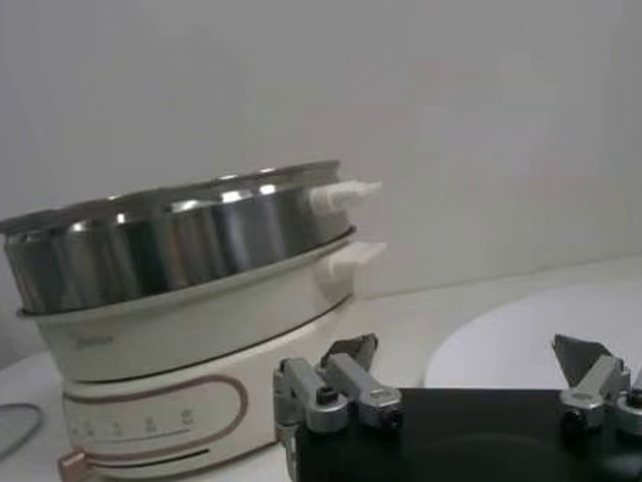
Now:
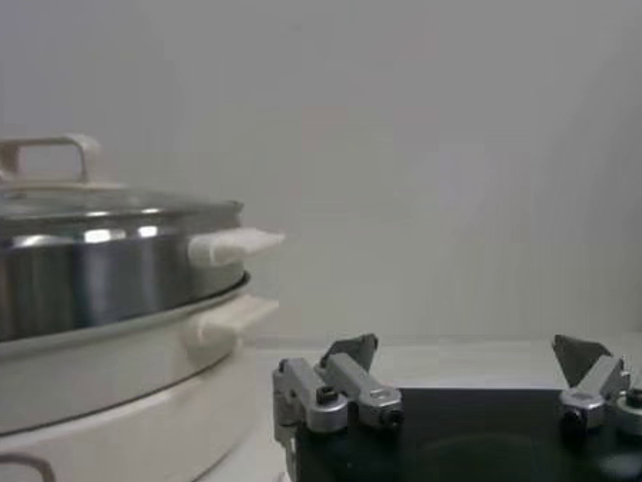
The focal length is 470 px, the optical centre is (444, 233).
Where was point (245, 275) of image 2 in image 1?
[351, 226]
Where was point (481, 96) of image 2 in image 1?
[531, 26]
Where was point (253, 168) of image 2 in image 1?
[325, 136]
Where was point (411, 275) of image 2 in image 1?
[487, 215]
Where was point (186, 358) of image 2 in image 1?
[322, 295]
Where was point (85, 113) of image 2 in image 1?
[170, 113]
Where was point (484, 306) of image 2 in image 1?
[562, 235]
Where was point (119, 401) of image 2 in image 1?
[273, 336]
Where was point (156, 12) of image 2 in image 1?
[214, 5]
